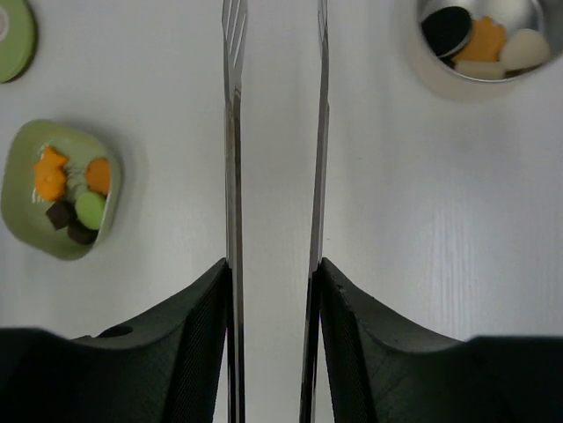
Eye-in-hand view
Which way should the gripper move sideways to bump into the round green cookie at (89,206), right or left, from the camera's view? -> left
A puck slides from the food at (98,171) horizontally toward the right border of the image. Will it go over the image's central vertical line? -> yes
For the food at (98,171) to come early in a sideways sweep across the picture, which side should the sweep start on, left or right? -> left
